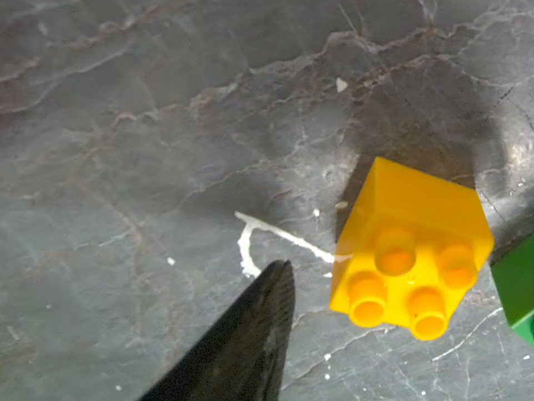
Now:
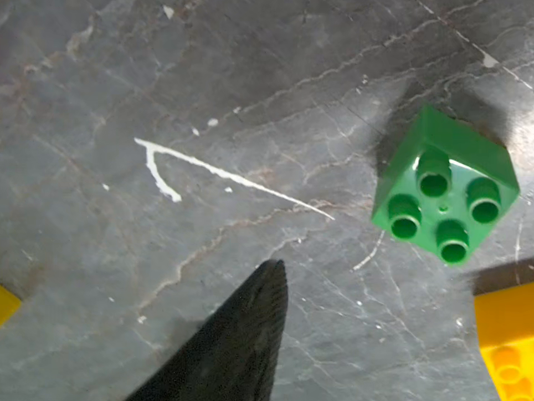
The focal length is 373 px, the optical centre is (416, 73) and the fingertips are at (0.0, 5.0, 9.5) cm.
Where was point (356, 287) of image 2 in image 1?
[427, 378]
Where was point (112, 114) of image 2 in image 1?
[217, 182]
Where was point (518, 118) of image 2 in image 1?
out of view
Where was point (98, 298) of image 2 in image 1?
[99, 386]
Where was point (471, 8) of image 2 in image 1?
out of view
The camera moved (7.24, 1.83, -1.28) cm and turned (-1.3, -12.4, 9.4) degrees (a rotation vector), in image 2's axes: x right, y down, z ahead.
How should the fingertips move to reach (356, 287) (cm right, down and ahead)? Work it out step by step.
In image 1: (427, 378)
Lens distortion: small
Corrected for the turn = (427, 378) rotated by (1.3, 12.4, -9.4) degrees = (560, 365)
Shift in x = 560 − 356 = 204 px
Pixels from centre = 560 − 416 = 144 px
Depth = (focal length × move right − pixels from centre × move ahead) / shift = (373 × 7.24 − 144 × (-1.28)) / 204 = (2700.52 − (-184.32)) / 204 = 2884.84 / 204 = 14.1 cm
Right of the camera ≈ -2.2 cm
Down from the camera ≈ 7.6 cm
Offset = (right, down, depth) − fingertips = (-2.2, 7.6, 14.1) − (0.0, 5.0, 9.5) = (-2.2, 2.6, 4.6) cm
Between the fingers? no
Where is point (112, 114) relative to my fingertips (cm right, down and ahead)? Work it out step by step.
In image 1: (217, 182)
Lens distortion: small
Corrected for the turn = (217, 182) rotated by (1.3, 12.4, -9.4) degrees = (329, 187)
Shift in x = 329 − 112 = 217 px
Pixels from centre = 329 − 416 = -87 px
Depth = (focal length × move right − pixels from centre × move ahead) / shift = (373 × 7.24 − (-87) × (-1.28)) / 217 = (2700.52 − 111.36) / 217 = 2589.16 / 217 = 11.9 cm
Right of the camera = (x − centre x) × depth / focal length = (112 − 416) × 11.9 / 373 = -9.7 cm
Down from the camera = (y − centre y) × depth / focal length = (114 − 73) × 11.9 / 373 = 1.3 cm
Offset = (right, down, depth) − fingertips = (-9.7, 1.3, 11.9) − (0.0, 5.0, 9.5) = (-9.7, -3.7, 2.4) cm
Between the fingers? no
